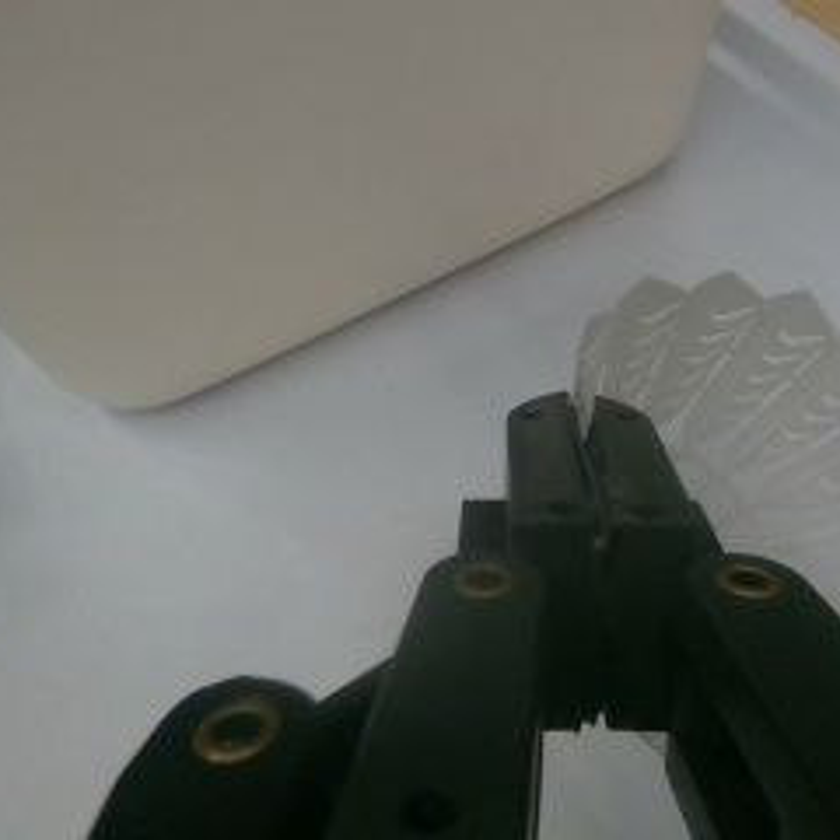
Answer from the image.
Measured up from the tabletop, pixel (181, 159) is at 9 cm.
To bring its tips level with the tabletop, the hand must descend 11 cm.
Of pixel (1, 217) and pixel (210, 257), pixel (210, 257) is lower.
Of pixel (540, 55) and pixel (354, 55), pixel (354, 55) is higher.
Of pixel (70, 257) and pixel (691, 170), pixel (691, 170) is lower.
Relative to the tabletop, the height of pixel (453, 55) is 9 cm.
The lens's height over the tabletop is 21 cm.
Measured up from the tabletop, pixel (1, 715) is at 0 cm.
